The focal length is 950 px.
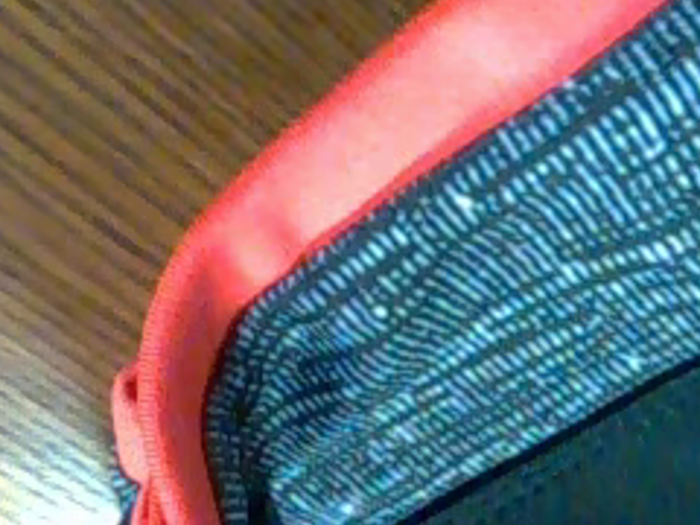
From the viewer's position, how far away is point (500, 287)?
9.0cm

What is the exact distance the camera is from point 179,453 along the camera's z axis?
8.2 centimetres

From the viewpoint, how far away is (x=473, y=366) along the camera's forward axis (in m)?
0.094

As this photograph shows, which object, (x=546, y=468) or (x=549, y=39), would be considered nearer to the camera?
(x=549, y=39)

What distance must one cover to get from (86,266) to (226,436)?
0.066 feet

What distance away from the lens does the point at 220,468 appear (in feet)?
0.283

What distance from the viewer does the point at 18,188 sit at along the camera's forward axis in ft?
0.264

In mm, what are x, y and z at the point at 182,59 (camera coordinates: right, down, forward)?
(-14, -17, 78)

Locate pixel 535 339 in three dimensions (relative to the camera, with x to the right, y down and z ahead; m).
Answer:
(0.017, 0.007, 0.094)

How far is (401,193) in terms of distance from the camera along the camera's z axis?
0.083 m

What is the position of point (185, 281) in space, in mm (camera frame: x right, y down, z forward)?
(-15, 2, 85)

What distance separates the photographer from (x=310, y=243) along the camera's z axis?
84 mm

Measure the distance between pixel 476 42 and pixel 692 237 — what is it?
29mm

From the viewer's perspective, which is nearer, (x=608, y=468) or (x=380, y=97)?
(x=380, y=97)

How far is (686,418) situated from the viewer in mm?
103

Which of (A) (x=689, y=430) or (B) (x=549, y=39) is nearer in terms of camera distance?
(B) (x=549, y=39)

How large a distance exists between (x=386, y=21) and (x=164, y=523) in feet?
0.156

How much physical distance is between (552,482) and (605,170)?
0.035 meters

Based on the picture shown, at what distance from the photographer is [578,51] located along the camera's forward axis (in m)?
0.080

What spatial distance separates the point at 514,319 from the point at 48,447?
48 mm

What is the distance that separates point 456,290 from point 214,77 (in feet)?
0.096
